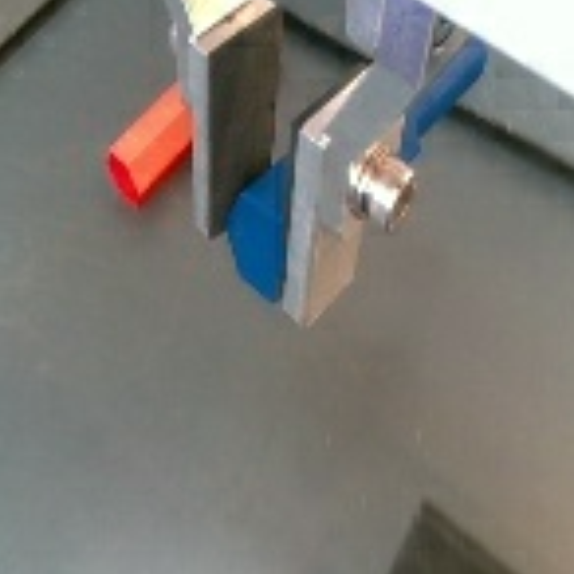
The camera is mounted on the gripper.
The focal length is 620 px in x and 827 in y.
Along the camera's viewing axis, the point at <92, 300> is 9.8 inches out.
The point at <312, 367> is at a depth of 9.2 inches.
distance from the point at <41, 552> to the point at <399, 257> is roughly 6.4 inches
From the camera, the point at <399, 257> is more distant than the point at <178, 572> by 2.4 inches.
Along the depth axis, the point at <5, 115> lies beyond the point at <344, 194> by 7.3 inches.
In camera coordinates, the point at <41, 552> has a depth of 7.9 inches.
